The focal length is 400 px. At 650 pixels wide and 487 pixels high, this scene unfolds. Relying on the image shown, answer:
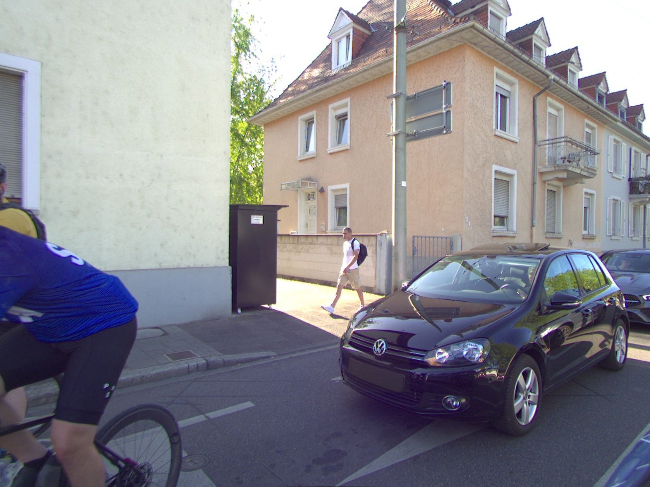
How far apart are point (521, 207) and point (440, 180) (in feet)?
12.5

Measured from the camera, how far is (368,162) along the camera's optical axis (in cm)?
1507

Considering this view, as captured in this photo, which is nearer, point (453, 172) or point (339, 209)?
point (453, 172)

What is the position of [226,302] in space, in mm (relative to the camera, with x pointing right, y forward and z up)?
(-1751, 7162, -1003)

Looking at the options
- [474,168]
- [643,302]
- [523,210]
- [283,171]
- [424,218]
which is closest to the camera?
[643,302]

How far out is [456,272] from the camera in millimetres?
5181

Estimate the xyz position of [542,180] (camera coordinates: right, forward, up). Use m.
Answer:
(8.34, 15.37, 2.33)

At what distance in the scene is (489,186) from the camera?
1297 cm

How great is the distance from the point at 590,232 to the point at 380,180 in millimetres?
10995

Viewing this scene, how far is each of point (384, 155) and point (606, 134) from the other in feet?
44.3

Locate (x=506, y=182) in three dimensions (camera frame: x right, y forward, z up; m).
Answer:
(6.38, 14.08, 2.07)

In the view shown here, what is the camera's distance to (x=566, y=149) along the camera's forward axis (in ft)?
55.2

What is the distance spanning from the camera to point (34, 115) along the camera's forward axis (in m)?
5.40

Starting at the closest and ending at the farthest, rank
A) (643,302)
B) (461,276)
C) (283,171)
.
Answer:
1. (461,276)
2. (643,302)
3. (283,171)

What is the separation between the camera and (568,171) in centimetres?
1505

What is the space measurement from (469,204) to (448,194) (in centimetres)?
69

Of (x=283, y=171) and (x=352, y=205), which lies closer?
(x=352, y=205)

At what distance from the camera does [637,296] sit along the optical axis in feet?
22.8

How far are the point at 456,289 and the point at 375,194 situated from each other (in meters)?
9.77

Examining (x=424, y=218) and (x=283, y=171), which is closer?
(x=424, y=218)

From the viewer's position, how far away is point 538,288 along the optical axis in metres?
3.70

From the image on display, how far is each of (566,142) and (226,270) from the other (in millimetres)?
15920

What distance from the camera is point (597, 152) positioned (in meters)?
19.4
